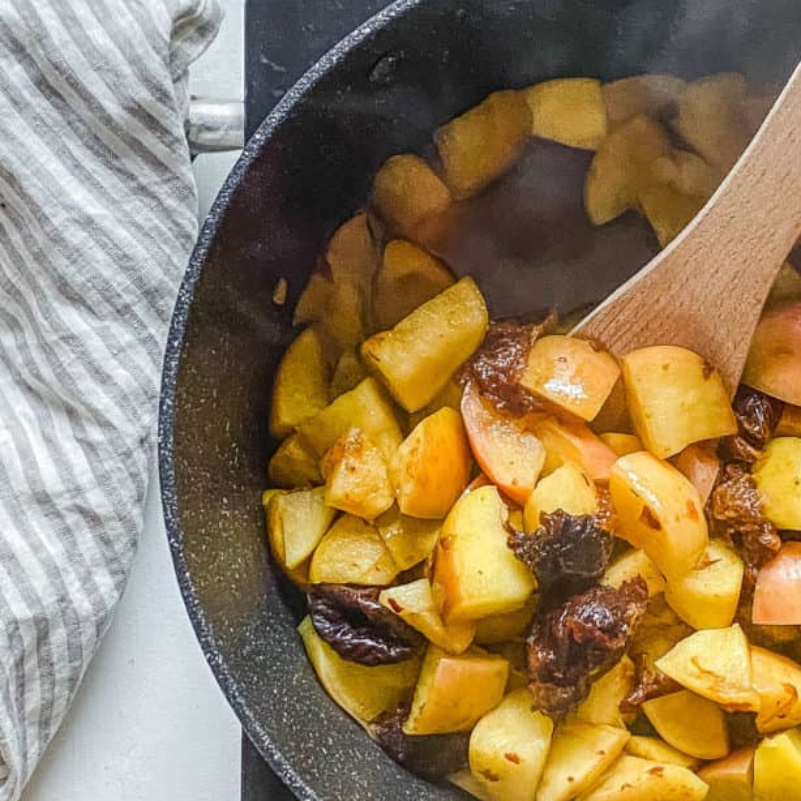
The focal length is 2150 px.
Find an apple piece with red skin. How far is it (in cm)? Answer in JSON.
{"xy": [501, 446], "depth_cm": 60.0}
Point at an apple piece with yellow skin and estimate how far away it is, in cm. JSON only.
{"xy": [641, 797], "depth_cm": 58.2}
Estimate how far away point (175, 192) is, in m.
0.630
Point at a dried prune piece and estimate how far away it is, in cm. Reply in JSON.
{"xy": [579, 642], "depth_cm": 57.3}
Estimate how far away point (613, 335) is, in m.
0.608
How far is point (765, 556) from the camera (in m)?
0.596
